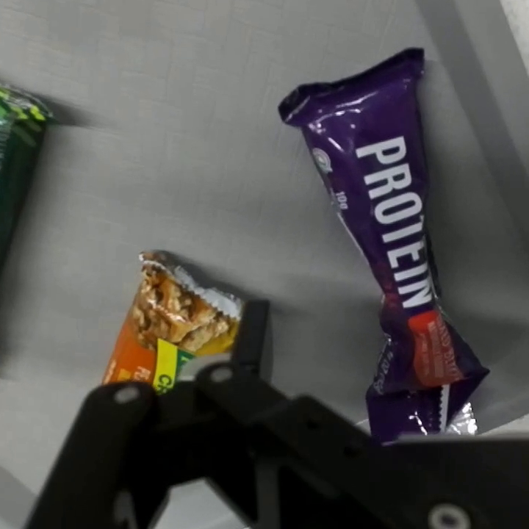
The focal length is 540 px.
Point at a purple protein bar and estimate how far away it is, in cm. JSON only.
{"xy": [357, 114], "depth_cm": 17.0}
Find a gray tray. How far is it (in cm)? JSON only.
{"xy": [178, 167], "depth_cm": 19.7}
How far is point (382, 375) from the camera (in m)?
0.207
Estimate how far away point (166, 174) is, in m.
0.198
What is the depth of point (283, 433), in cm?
8.8
